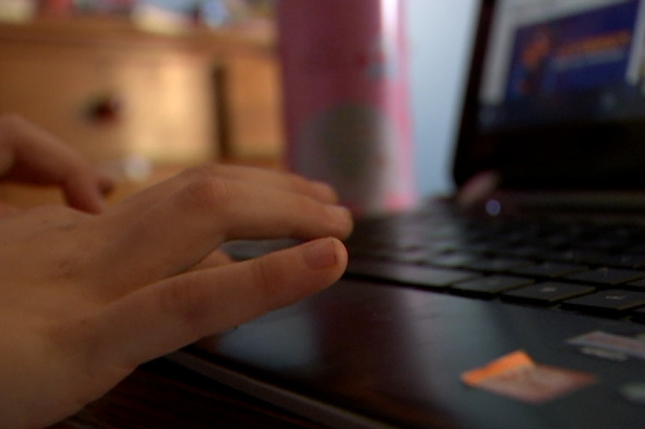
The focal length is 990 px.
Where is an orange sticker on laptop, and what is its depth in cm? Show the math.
Position in the image: (526, 379)
Endpoints: (462, 374), (593, 382)
Apparent size = √((593 − 462)² + (382 − 374)²) = 131 px
Real size ≈ 3.5 cm
Depth = focal length × real size / apparent size = 990 × 3.5 / 131 = 26.5 cm
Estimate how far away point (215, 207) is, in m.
0.335
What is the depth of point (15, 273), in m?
0.331
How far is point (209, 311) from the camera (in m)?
0.305
